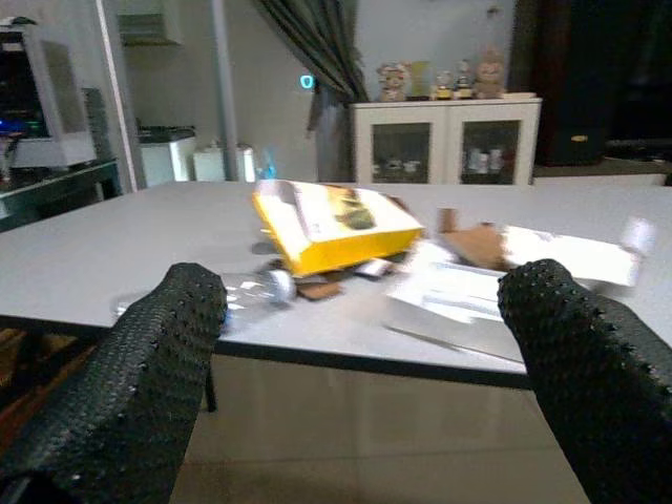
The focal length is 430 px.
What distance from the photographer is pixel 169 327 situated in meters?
0.07

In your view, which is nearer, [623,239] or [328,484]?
[623,239]

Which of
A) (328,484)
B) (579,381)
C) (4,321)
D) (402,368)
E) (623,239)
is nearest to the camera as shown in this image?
(579,381)

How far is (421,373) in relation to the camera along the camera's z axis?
0.31 metres

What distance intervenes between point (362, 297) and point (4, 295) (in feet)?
1.22

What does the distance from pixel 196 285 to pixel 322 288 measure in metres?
0.34

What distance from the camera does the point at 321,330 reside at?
0.35 metres

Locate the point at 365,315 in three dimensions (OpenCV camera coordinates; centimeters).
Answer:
(2.7, 6.0, 37.5)

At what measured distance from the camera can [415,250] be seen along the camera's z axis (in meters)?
0.47

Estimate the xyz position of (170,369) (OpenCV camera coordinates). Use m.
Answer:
(-0.027, 0.020, 0.070)

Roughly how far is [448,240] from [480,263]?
44 mm

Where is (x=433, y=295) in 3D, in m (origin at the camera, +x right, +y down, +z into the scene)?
(0.080, 0.039, 0.347)

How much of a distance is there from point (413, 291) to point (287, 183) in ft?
0.59

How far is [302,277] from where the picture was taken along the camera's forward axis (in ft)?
1.38

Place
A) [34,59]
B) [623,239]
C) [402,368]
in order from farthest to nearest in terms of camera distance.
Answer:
[34,59] > [623,239] > [402,368]

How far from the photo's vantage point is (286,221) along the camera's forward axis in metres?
0.42

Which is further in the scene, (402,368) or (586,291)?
(402,368)

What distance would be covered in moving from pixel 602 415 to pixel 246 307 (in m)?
0.32

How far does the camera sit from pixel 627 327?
2.71 inches

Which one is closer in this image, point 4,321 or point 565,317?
point 565,317

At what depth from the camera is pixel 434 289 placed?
357 mm

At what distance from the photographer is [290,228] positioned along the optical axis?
1.360 feet

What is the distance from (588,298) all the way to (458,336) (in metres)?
0.25
